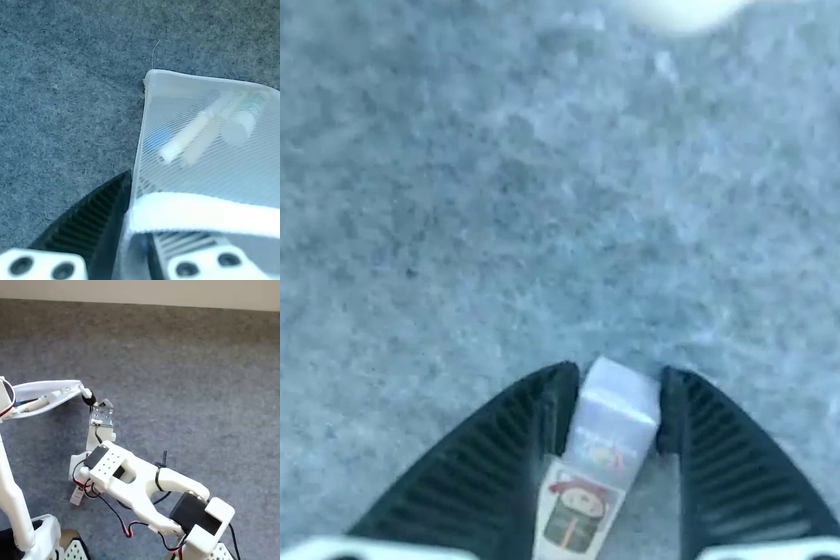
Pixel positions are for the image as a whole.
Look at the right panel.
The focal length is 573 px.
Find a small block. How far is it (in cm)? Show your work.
Position in the image: (596, 467)
Opposite edges: (554, 461), (629, 492)
Size in the image = sqrt((629 - 554)**2 + (492 - 461)**2) = 81 px
Actual size ~ 1.6 cm
Depth = focal length * actual size / size in the image = 573 * 1.6 / 81 = 11.3 cm
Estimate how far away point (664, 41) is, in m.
0.112
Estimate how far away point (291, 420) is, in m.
0.159
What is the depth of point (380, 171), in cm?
13.5
